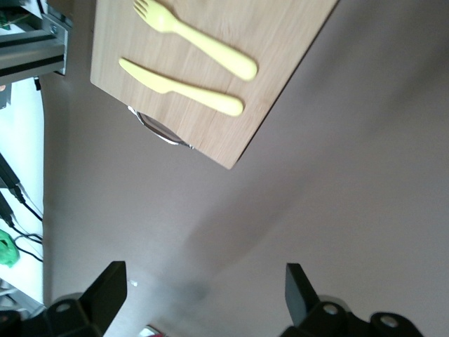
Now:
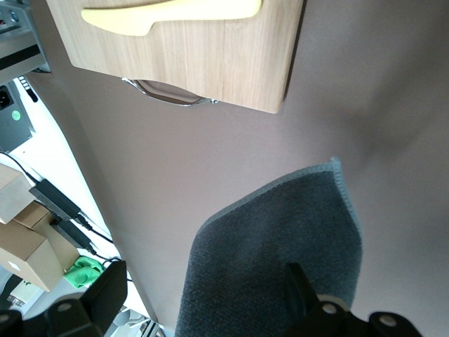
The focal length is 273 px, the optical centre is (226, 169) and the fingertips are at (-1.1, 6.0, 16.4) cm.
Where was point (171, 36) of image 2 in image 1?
[179, 102]
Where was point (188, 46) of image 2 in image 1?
[188, 112]
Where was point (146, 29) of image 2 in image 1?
[163, 90]
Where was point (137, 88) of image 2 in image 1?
[136, 116]
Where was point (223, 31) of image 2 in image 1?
[214, 114]
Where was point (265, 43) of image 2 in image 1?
[237, 130]
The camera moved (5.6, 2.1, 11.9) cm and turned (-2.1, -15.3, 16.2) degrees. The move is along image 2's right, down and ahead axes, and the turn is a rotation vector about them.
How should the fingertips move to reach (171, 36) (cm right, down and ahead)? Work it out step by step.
Same point in image 1: (179, 102)
Lens distortion: small
Without the rotation = (179, 102) rotated by (2.1, 15.3, -16.2) degrees = (233, 98)
Disparity in x = 233 - 171 = 62 px
Pixels from centre = 233 - 226 = 7 px
Depth = (focal length · move right - pixels from centre · move ahead) / disparity = (273 · 5.6 - 7 · 11.9) / 62 = (1528.8 - 83.3) / 62 = 1445.5 / 62 = 23.3 cm
Right of the camera = (x - centre x) · depth / focal length = (171 - 226) · 23.3 / 273 = -4.7 cm
Down from the camera = (y - centre y) · depth / focal length = (36 - 169) · 23.3 / 273 = -11.4 cm
From the fingertips = (right, down, depth) - fingertips = (-4.7, -11.4, 23.3) - (-1.1, 6.0, 16.4) = (-3.6, -17.4, 6.9) cm
Between the fingers? no
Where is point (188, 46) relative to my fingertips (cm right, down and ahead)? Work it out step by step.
Same point in image 1: (188, 112)
Lens distortion: small
Without the rotation = (188, 112) rotated by (2.1, 15.3, -16.2) degrees = (244, 105)
Disparity in y = 105 - 46 = 59 px
Pixels from centre = 105 - 169 = -64 px
Depth = (focal length · move down - pixels from centre · move ahead) / disparity = (273 · 2.1 - (-64) · 11.9) / 59 = (573.3 - (-761.6)) / 59 = 1334.9 / 59 = 22.6 cm
Right of the camera = (x - centre x) · depth / focal length = (188 - 226) · 22.6 / 273 = -3.1 cm
Down from the camera = (y - centre y) · depth / focal length = (46 - 169) · 22.6 / 273 = -10.2 cm
From the fingertips = (right, down, depth) - fingertips = (-3.1, -10.2, 22.6) - (-1.1, 6.0, 16.4) = (-2.0, -16.2, 6.2) cm
Between the fingers? no
